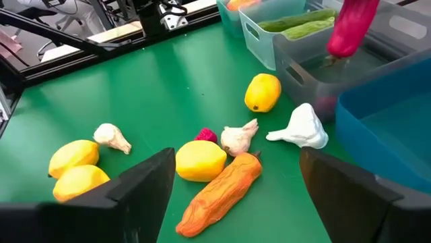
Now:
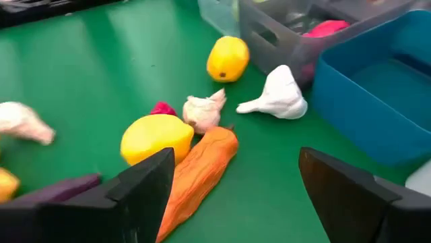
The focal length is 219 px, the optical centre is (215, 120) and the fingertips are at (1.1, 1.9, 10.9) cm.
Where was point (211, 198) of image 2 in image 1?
[236, 209]
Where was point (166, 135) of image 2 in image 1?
[205, 157]
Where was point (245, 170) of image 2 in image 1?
[266, 189]
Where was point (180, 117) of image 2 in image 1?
[217, 143]
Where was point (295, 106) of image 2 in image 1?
[313, 140]
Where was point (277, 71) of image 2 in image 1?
[300, 109]
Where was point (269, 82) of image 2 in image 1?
[293, 117]
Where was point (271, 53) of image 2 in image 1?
[298, 90]
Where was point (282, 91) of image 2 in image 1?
[303, 126]
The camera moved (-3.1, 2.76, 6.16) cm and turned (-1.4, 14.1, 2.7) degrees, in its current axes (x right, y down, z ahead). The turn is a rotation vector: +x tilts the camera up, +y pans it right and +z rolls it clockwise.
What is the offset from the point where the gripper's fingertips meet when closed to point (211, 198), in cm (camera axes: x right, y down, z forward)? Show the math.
Same point in image 1: (236, 209)
Lens distortion: small
Without the rotation = (236, 209) rotated by (1.4, -14.1, -2.7) degrees = (186, 203)
Disparity in x = 186 - 211 = -25 px
Pixels from centre = 186 - 215 = -29 px
Depth = (focal length * move right - pixels from centre * move ahead) / disparity = (219 * (-3.1) - (-29) * 6.16) / (-25) = (-678.9 - (-178.64)) / (-25) = -500.26 / (-25) = 20.0 cm
Right of the camera = (x - centre x) * depth / focal length = (211 - 215) * 20.0 / 219 = -0.4 cm
Down from the camera = (y - centre y) * depth / focal length = (198 - 120) * 20.0 / 219 = 7.1 cm
Offset = (right, down, depth) - fingertips = (-0.4, 7.1, 20.0) - (1.1, 1.9, 10.9) = (-1.5, 5.2, 9.1) cm
Between the fingers? no
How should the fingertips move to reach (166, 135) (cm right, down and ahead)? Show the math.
Same point in image 1: (205, 157)
Lens distortion: small
Without the rotation = (205, 157) rotated by (1.4, -14.1, -2.7) degrees = (151, 155)
Disparity in y = 155 - 135 = 20 px
Pixels from centre = 155 - 120 = 35 px
Depth = (focal length * move down - pixels from centre * move ahead) / disparity = (219 * 2.76 - 35 * 6.16) / 20 = (604.44 - 215.6) / 20 = 388.84 / 20 = 19.4 cm
Right of the camera = (x - centre x) * depth / focal length = (166 - 215) * 19.4 / 219 = -4.3 cm
Down from the camera = (y - centre y) * depth / focal length = (135 - 120) * 19.4 / 219 = 1.3 cm
Offset = (right, down, depth) - fingertips = (-4.3, 1.3, 19.4) - (1.1, 1.9, 10.9) = (-5.4, -0.6, 8.5) cm
Between the fingers? no
